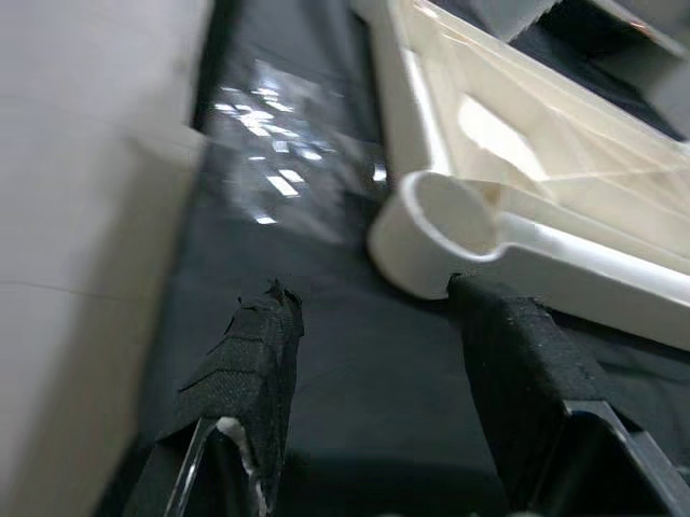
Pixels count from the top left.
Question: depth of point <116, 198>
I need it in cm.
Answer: 96 cm

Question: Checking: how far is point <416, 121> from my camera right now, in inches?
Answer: 10 in

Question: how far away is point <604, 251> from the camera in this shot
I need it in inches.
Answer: 10 in

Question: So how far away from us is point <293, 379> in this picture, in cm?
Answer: 10 cm

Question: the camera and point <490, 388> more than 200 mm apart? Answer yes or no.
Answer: no

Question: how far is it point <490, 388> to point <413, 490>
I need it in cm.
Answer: 9 cm

